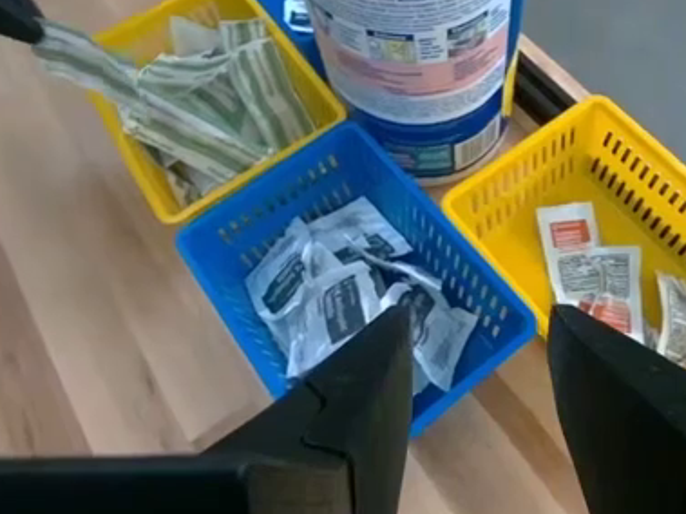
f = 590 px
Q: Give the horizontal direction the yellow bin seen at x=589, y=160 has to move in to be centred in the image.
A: left
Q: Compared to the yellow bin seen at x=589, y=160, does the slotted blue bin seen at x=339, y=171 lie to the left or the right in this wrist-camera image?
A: left
